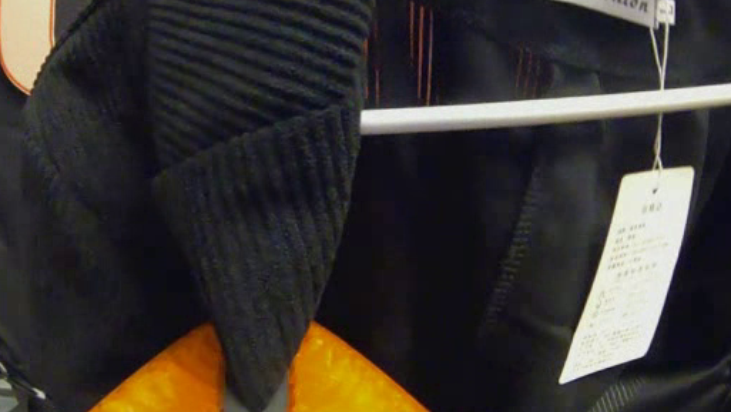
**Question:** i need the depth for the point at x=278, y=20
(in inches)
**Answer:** The point at x=278, y=20 sits about 3.2in away.

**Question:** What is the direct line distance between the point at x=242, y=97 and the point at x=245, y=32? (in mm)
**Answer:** About 15mm apart.

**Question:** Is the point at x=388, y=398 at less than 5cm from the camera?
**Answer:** no

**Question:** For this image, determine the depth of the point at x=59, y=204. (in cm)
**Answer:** Its depth is about 10.8cm.

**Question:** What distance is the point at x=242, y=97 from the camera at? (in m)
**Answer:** Approximately 0.085m.

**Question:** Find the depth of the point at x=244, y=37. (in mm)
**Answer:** Its depth is about 83mm.

